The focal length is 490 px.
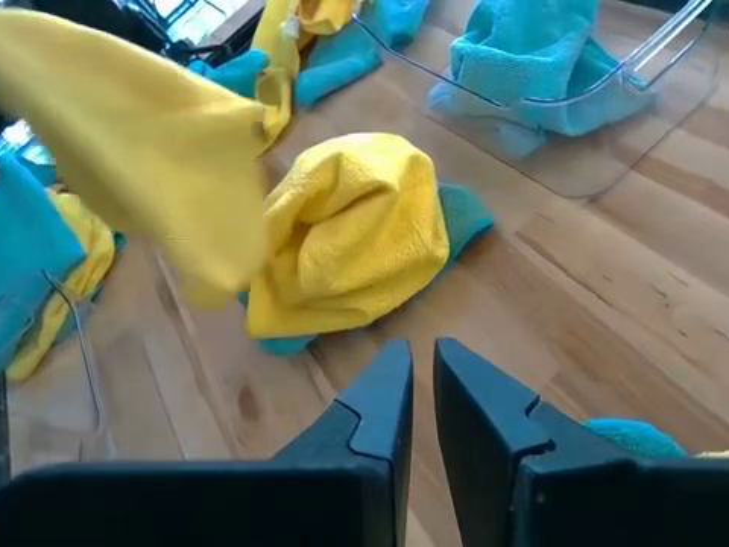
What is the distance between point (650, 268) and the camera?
1.002ft

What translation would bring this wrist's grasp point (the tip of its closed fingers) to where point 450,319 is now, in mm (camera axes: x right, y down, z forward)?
(48, 14, 245)

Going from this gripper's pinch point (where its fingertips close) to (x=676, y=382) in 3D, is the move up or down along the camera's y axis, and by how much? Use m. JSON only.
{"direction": "down", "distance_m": 0.042}

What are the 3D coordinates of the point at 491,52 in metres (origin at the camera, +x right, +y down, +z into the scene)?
(0.093, -0.162, 0.357)

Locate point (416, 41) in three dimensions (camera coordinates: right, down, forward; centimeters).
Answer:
(5.9, -25.7, 54.5)

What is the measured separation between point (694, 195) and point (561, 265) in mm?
96

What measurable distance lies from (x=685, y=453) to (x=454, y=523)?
13.1 centimetres

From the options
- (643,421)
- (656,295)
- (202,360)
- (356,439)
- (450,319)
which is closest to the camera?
(356,439)

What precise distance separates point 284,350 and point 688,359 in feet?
0.892

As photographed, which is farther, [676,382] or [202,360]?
[202,360]

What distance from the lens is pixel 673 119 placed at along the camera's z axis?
350 millimetres

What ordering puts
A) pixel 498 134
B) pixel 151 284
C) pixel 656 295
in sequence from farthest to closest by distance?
pixel 151 284
pixel 498 134
pixel 656 295

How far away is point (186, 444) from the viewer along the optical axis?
0.410 meters

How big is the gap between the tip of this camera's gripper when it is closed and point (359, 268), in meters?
0.227

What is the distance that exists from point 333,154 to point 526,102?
14.5cm

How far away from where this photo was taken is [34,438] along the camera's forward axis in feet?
1.647

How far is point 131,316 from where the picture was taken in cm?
53.0

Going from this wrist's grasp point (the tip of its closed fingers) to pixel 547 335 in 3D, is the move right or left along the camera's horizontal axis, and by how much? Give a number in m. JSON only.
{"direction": "right", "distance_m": 0.105}

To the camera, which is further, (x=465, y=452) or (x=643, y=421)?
(x=643, y=421)

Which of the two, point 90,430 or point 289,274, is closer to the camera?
point 289,274

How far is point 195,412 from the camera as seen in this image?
0.423 meters

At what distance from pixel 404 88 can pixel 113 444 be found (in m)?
0.442

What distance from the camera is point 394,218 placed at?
0.336 m

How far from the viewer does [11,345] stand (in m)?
0.546

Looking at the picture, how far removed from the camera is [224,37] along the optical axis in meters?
0.725

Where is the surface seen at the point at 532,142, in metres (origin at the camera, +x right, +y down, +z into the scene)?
(0.129, -0.101, 0.375)
